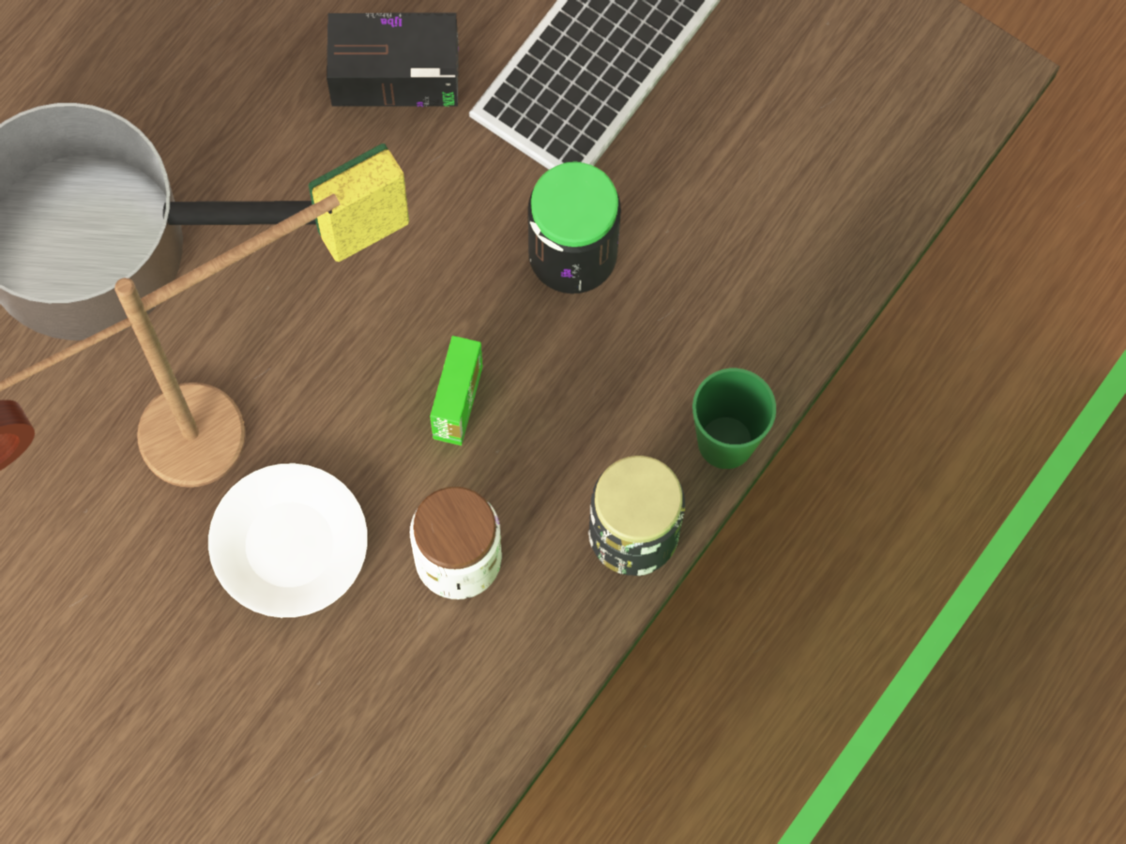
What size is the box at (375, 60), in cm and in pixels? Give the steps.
Physical size ≈ 12.6 cm
Edge pixels: (327, 60), (457, 60)
Size in pixels = 457 − 327 = 130 px
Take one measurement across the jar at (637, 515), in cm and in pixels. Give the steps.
Physical size ≈ 8.2 cm
Edge pixels: (590, 506), (680, 524)
Size in pixels = √((680 − 590)² + (524 − 506)²) = 92 px
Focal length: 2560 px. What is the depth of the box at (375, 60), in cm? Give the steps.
Depth = focal length × physical size / size in pixels = 2560 × 12.6 / 130 = 248.1 cm
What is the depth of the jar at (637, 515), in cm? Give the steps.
Depth = focal length × physical size / size in pixels = 2560 × 8.2 / 92 = 228.2 cm
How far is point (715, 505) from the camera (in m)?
2.417
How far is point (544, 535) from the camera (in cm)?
240.7
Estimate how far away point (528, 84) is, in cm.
252.3
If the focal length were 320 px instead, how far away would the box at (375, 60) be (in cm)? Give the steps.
Depth = focal length × physical size / size in pixels = 320 × 12.6 / 130 = 31.0 cm
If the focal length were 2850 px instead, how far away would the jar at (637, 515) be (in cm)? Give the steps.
Depth = focal length × physical size / size in pixels = 2850 × 8.2 / 92 = 254.0 cm
